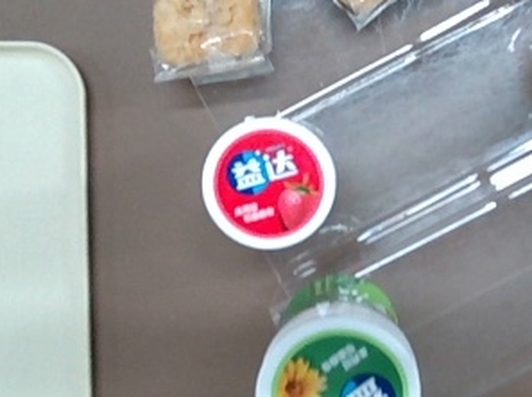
(1) How wide does the hand have to open to take the white lid located at x=260, y=217? I need it in meters.
Solution: 0.055 metres.
(2) Give me the depth of the white lid located at x=260, y=217. I need it in meters.
Solution: 0.283 metres.
(3) What's the depth to the green flower label located at x=339, y=387? I need it in meters.
Solution: 0.226 metres.
